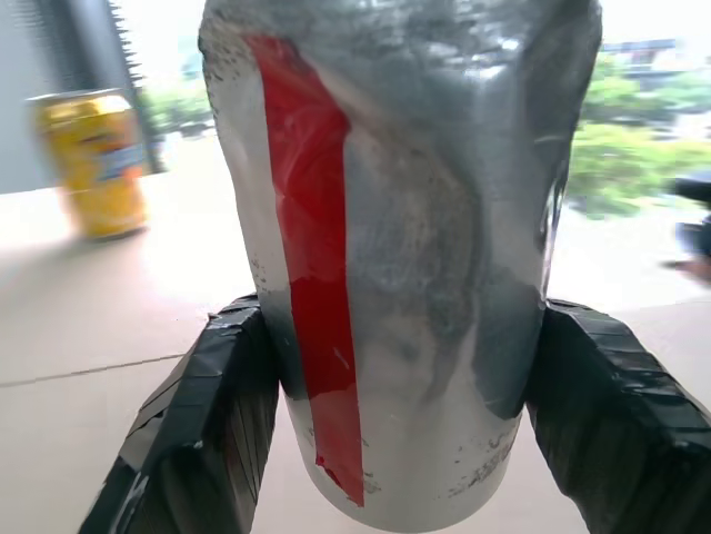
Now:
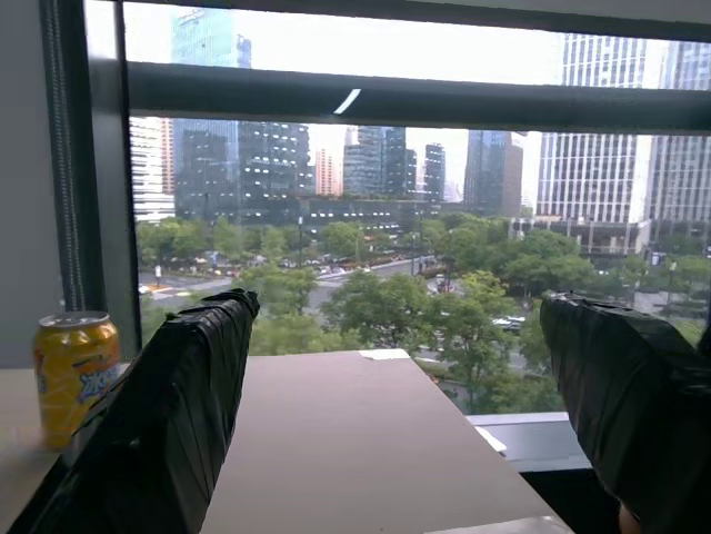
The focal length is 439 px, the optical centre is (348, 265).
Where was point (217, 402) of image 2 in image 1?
on the gripper
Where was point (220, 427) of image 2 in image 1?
on the gripper
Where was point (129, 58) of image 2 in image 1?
out of view
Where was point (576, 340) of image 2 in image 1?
on the gripper
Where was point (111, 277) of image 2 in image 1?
hidden
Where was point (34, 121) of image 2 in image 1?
out of view
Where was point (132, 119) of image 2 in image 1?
out of view
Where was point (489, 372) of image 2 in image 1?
hidden
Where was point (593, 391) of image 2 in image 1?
on the gripper
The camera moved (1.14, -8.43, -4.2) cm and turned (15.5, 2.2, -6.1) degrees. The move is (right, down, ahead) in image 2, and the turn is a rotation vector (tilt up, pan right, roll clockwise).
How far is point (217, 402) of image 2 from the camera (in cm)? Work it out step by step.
Match in image 1: it moves with the camera, so can't triangulate
Estimated depth ≈ 7.7 cm
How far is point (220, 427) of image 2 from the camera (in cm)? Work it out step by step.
Match in image 1: it moves with the camera, so can't triangulate
Estimated depth ≈ 7.8 cm
